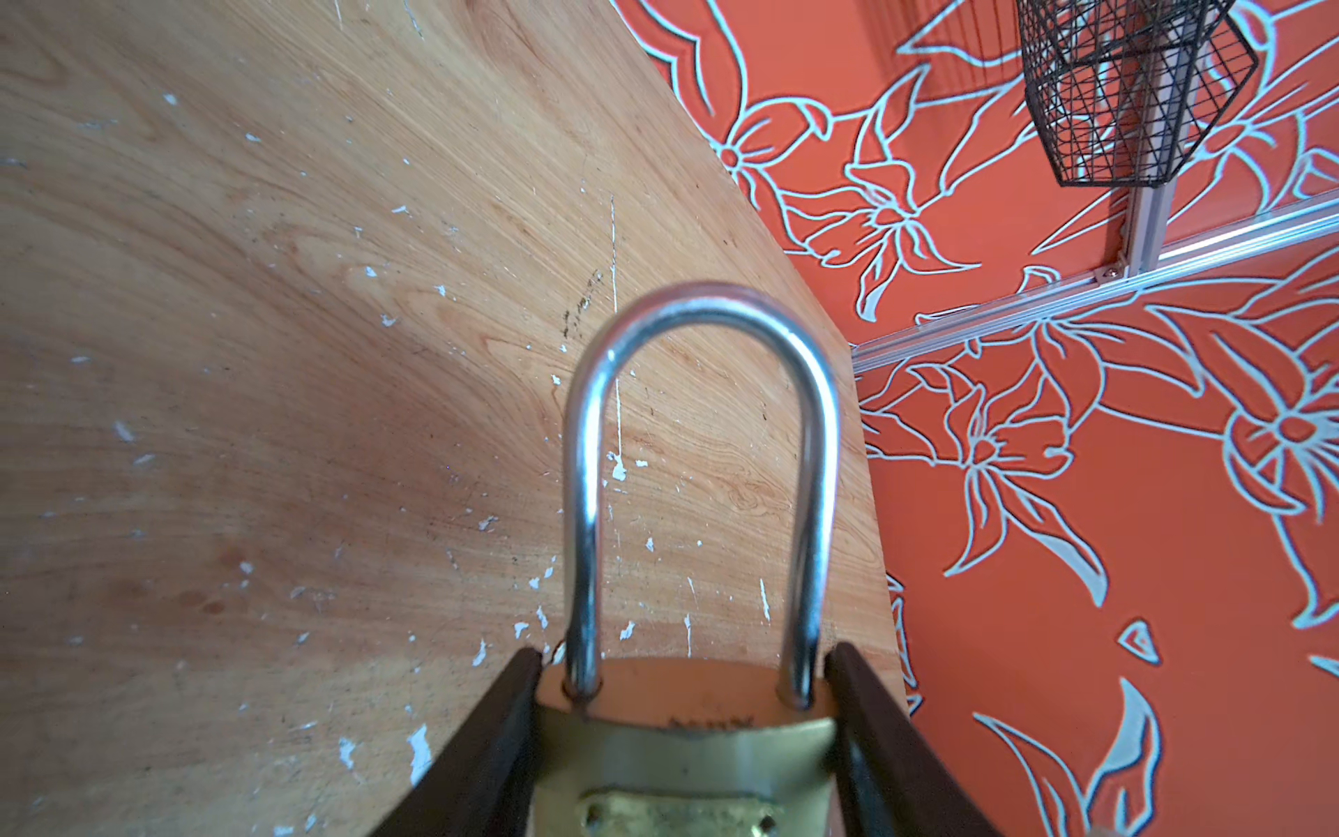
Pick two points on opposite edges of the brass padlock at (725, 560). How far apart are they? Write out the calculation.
Actual span ≈ 4.5 cm
Opposite edges: (566, 559), (828, 561)
Apparent span = √((828 − 566)² + (561 − 559)²) = 262 px
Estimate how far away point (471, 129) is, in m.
0.23
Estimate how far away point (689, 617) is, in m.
0.28
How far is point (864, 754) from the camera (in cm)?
7.5
